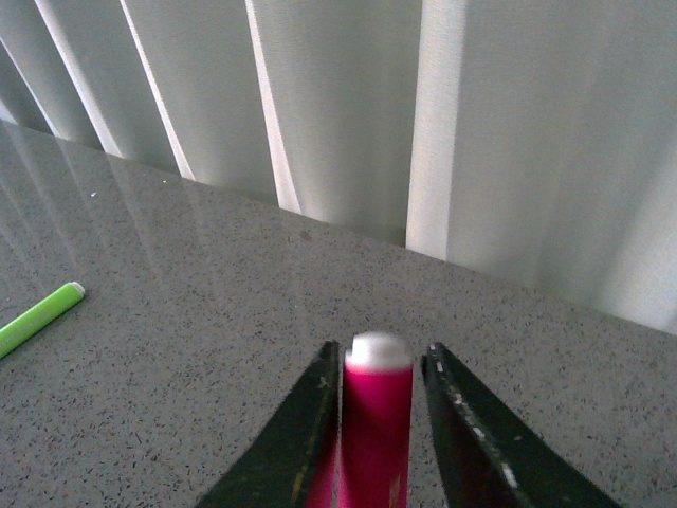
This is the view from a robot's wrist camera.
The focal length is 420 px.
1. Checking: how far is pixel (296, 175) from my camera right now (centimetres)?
37.8 centimetres
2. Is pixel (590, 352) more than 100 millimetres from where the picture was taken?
Yes
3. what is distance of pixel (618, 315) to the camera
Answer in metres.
0.301 metres
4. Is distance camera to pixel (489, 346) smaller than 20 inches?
Yes
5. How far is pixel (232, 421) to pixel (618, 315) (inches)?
10.8 inches
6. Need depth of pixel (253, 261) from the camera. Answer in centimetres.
36.3 centimetres
